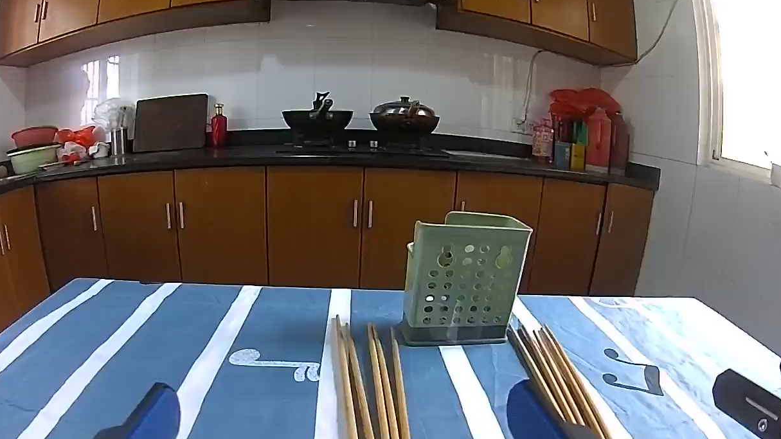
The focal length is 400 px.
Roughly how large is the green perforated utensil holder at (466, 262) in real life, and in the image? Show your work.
Physical size: about 15.1 cm
Edge pixels: (461, 343), (472, 213)
Size in pixels = sqrt((472 - 461)^2 + (343 - 213)^2) = 130 px
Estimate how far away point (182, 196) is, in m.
1.43
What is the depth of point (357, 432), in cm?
29.5
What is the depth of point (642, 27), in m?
1.34
